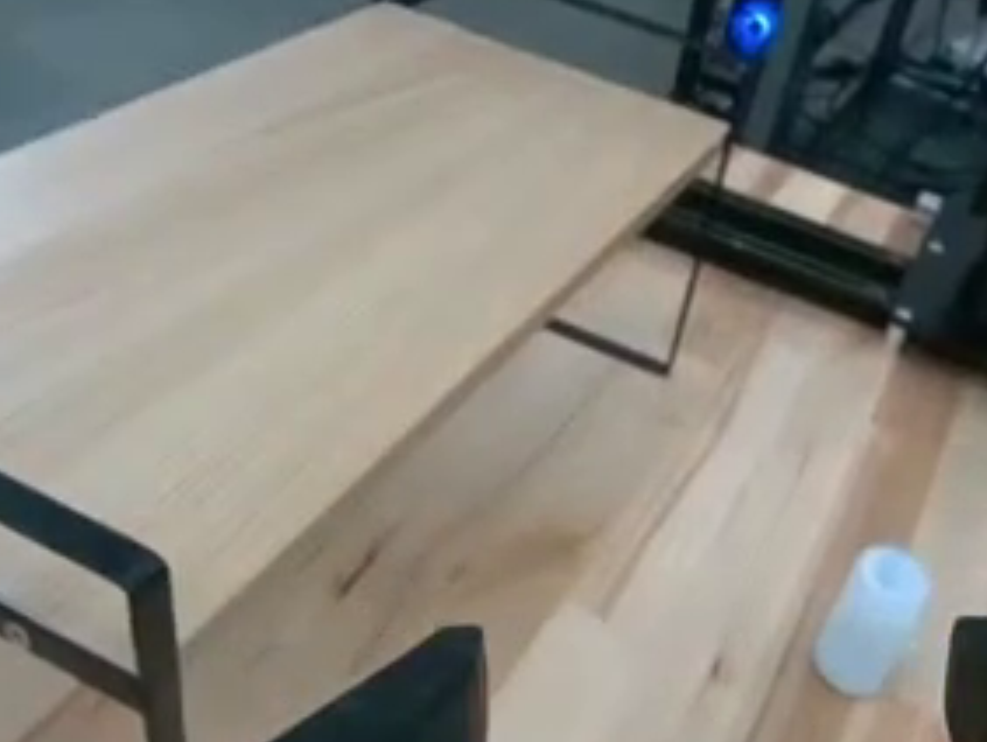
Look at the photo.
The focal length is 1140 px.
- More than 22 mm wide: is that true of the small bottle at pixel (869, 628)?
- yep
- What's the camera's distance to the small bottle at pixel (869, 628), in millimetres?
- 462 mm
